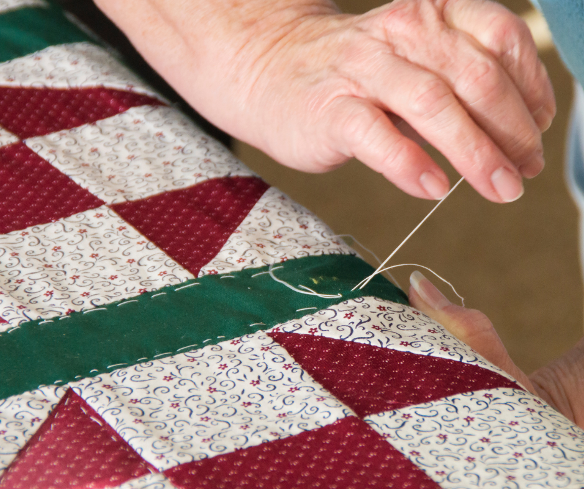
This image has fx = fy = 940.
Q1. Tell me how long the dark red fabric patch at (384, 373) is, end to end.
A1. About 10.5 cm.

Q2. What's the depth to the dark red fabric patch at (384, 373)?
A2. The depth is 39.5 cm.

